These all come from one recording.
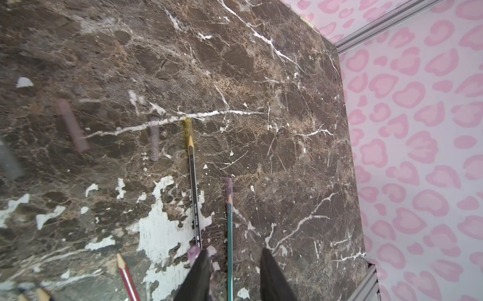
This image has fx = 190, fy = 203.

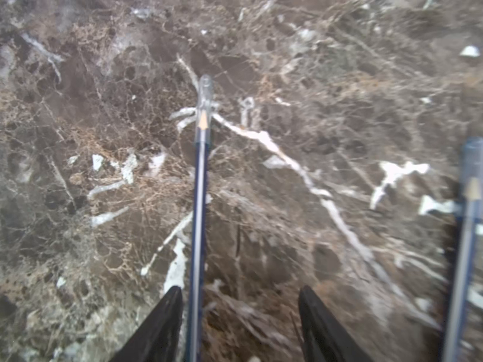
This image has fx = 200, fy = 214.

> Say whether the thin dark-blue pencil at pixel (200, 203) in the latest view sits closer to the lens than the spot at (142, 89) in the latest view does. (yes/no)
yes
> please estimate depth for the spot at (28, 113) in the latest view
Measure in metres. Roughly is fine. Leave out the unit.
0.14
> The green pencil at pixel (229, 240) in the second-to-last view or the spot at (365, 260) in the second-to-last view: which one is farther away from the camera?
spot at (365, 260) in the second-to-last view
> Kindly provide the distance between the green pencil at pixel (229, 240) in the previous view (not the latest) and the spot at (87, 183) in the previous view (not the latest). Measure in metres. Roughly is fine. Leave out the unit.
0.18
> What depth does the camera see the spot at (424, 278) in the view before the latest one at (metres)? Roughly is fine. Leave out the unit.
0.56
